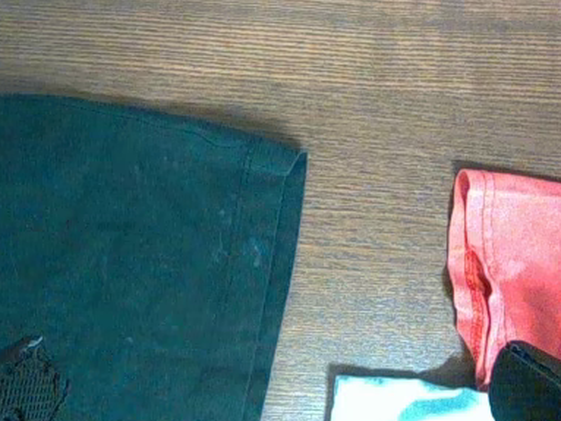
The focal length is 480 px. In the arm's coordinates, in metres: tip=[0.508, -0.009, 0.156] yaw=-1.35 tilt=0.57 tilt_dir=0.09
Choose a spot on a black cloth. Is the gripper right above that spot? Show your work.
Black cloth: pixel (76, 220)
Spot straight below the gripper: (249, 297)
Offset right in the picture ≈ -0.091 m
Offset up in the picture ≈ 0.039 m
Picture right, in the arm's axes = (cos(yaw), sin(yaw)) = (cos(-1.35), sin(-1.35)) = (0.219, -0.976)
Picture up, in the arm's axes = (-sin(yaw), cos(yaw)) = (0.976, 0.219)
Move = offset right * picture right + offset up * picture up = -0.091 * (0.219, -0.976) + 0.039 * (0.976, 0.219) = (0.018, 0.097) m
Target = tip + move = (0.508, -0.009) + (0.018, 0.097) = (0.526, 0.088) m
Distance to move = sqrt(0.018^2 + 0.097^2) = 0.099 m
Lined up (within 0.02 m)? 0.099 >= 0.02, so no
